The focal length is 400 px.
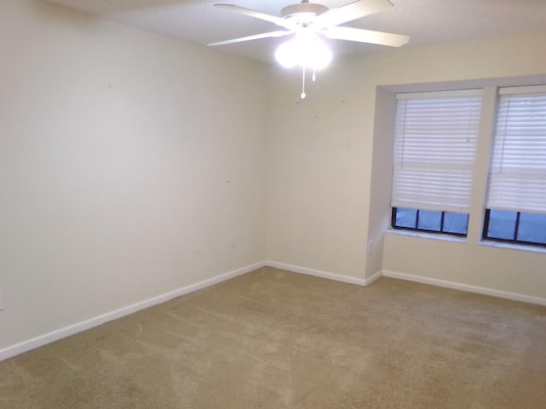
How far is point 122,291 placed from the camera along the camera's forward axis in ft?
10.5

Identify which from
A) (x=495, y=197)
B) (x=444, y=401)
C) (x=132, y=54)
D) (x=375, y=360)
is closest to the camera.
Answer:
(x=444, y=401)

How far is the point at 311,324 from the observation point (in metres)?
3.10

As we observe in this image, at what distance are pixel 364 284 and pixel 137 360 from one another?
2305 mm

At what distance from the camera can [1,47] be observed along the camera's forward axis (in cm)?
238

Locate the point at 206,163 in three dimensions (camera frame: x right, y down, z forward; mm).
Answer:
(-628, -384, 3767)

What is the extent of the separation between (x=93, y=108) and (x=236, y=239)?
6.38 feet

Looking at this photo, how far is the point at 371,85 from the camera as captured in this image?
12.2ft

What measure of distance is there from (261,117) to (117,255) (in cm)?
210

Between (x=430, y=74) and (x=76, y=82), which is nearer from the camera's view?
(x=76, y=82)

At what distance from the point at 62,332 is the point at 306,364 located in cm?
173

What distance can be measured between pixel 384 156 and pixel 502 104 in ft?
3.70

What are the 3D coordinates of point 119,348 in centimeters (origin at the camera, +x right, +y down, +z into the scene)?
(-104, 97, 270)

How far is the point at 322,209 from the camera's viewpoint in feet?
13.7

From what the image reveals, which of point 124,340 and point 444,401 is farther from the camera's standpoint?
point 124,340

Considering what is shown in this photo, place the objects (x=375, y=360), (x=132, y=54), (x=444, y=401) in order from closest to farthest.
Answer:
(x=444, y=401)
(x=375, y=360)
(x=132, y=54)

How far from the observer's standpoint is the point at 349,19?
185cm

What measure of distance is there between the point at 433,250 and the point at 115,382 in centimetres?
310

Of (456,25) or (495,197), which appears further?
(495,197)

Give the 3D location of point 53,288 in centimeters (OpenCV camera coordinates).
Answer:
(-152, 58, 278)

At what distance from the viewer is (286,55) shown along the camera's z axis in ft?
7.14

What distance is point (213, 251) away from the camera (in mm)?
3961

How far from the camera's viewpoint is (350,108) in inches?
152
